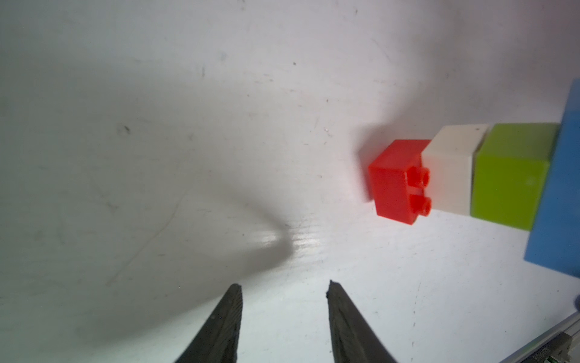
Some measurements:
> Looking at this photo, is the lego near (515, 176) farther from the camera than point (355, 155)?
no
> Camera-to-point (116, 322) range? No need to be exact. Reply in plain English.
From where the picture was taken, point (116, 322) is about 8 cm away.
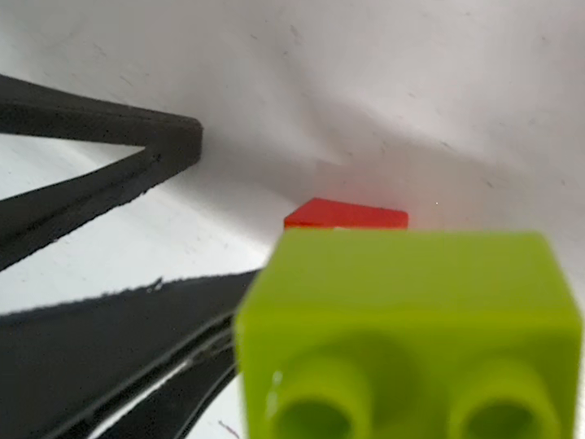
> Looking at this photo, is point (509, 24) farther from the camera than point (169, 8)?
no
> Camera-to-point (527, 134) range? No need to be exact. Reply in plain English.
From where the picture was taken, point (527, 134) is about 14 cm away.
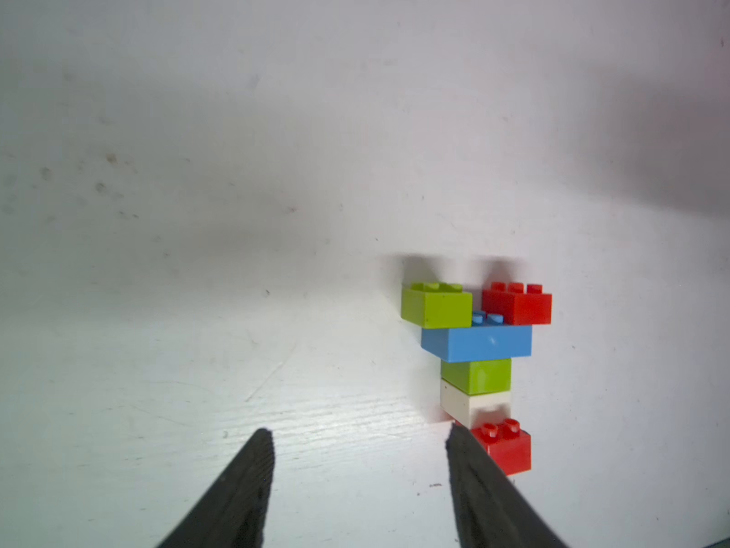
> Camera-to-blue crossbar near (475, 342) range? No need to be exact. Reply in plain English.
From where the picture was taken, the blue crossbar near (475, 342) is about 18 cm away.
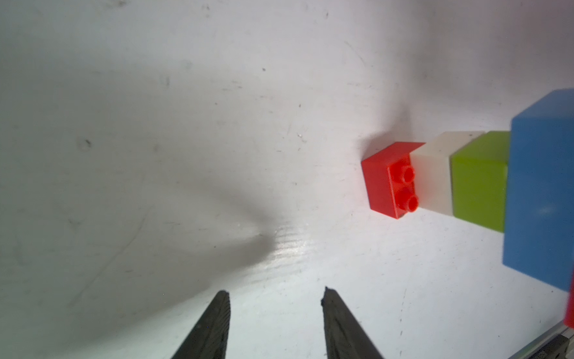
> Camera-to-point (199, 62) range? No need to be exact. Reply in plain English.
From where the picture was taken, point (199, 62) is about 9 cm away.
